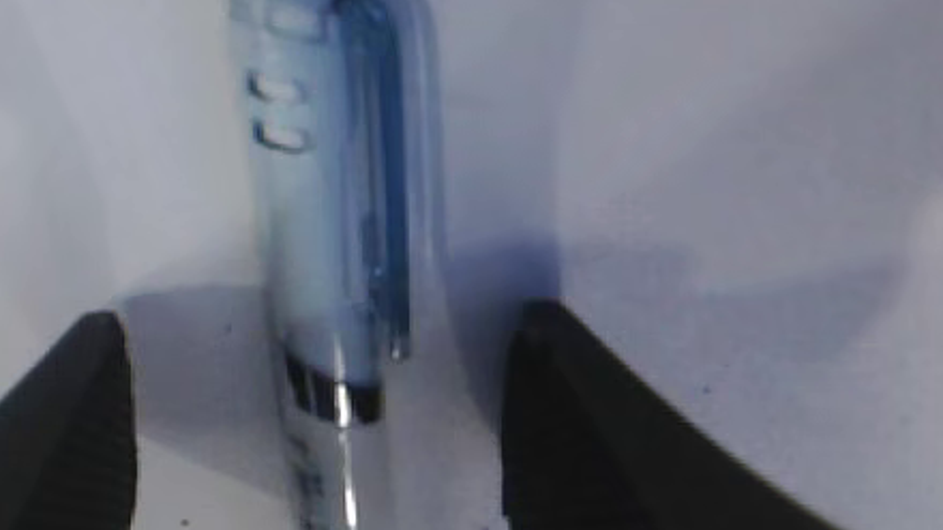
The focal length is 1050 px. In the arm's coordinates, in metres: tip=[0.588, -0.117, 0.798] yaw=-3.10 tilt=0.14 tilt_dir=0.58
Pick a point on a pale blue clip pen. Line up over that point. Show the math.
Pale blue clip pen: pixel (328, 290)
Going straight down, the gripper lands at: (310, 339)
Error right in the picture ≈ 0.003 m
Error up in the picture ≈ 0.013 m
Picture right, in the arm's axes = (cos(yaw), sin(yaw)) = (cos(-3.10), sin(-3.10)) = (-0.999, -0.042)
Picture up, in the arm's axes = (-sin(yaw), cos(yaw)) = (0.042, -0.999)
Move = error right * picture right + error up * picture up = 0.003 * (-0.999, -0.042) + 0.013 * (0.042, -0.999) = (-0.002, -0.013) m
Goal = tip + move = (0.588, -0.117) + (-0.002, -0.013) = (0.586, -0.130) m
Length of the move = sqrt((-0.002)^2 + (-0.013)^2) = 0.013 m
Lined up already (within 0.02 m)? 0.013 < 0.02, so yes
